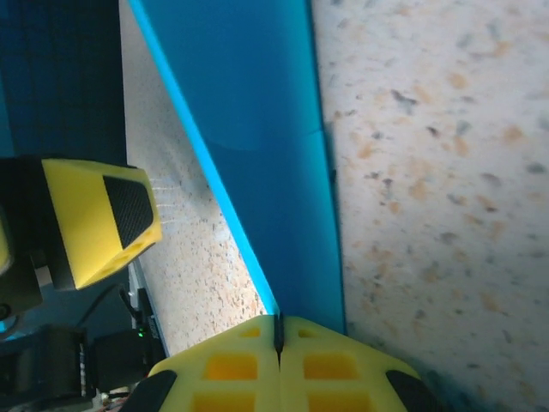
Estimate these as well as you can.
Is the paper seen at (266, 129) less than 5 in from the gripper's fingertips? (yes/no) Yes
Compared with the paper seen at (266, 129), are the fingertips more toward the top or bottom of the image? Bottom
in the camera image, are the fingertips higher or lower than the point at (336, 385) Higher
